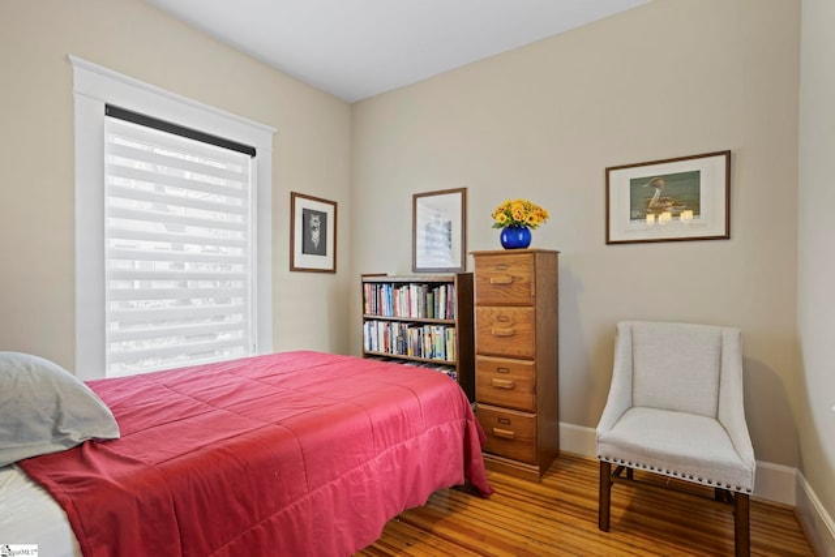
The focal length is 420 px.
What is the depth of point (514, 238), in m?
2.57
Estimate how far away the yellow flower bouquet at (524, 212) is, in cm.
256.4
